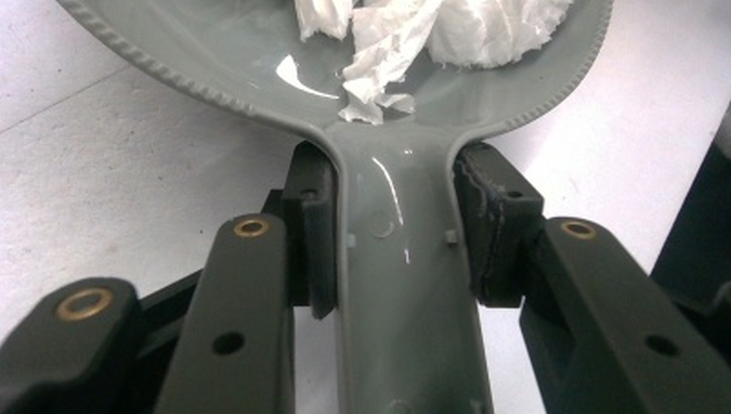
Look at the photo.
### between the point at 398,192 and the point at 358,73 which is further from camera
point at 358,73

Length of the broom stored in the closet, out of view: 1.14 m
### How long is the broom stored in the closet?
1.14 m

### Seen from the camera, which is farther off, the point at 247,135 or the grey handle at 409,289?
point at 247,135

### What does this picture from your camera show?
Two black gripper fingers are closed around the grey handle of a scoop-like pan that holds crumpled white paper, above a pale surface.

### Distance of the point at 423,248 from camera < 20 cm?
Yes

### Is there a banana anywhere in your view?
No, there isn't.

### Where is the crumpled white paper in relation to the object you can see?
The crumpled white paper is in the wide grey pan.

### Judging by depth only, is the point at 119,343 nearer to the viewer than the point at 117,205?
Yes

